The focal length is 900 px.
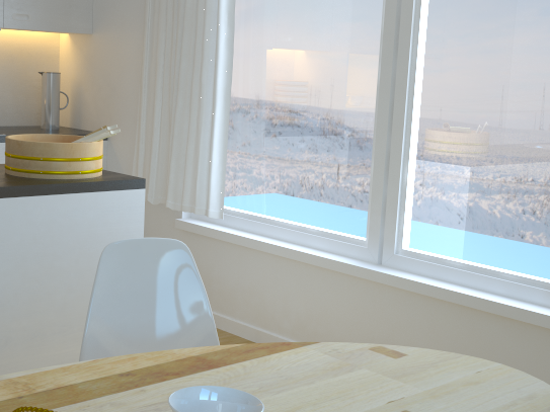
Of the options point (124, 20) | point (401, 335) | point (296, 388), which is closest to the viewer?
point (296, 388)

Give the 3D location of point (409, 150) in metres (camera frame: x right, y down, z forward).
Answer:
(0.59, -0.24, 3.94)

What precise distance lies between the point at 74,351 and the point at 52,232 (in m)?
0.48

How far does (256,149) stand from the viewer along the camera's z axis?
4.66 metres

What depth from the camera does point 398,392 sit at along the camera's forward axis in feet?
6.40

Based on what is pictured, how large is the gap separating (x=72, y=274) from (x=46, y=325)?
0.21 metres

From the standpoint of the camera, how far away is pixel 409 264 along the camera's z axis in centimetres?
396

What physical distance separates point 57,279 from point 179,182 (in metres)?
1.59

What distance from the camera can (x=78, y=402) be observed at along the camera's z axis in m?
1.78

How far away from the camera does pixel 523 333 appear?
3.52 metres

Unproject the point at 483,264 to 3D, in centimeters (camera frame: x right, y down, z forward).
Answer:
(86, 24, 373)

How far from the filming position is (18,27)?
5.17 m

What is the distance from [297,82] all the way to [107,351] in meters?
2.25

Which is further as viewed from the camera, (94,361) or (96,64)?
(96,64)

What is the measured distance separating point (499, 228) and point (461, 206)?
0.20 meters

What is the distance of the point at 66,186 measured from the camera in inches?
128

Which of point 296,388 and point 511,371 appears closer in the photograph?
point 296,388

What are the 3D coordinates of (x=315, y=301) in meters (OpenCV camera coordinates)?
(0.19, 0.46, 4.30)

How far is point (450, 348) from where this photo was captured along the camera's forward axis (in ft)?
12.4

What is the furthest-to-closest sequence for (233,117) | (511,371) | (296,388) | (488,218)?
1. (233,117)
2. (488,218)
3. (511,371)
4. (296,388)

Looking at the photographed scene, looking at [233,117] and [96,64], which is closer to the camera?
[233,117]

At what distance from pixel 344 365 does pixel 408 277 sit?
1806 millimetres

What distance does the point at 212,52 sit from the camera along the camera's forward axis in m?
4.63
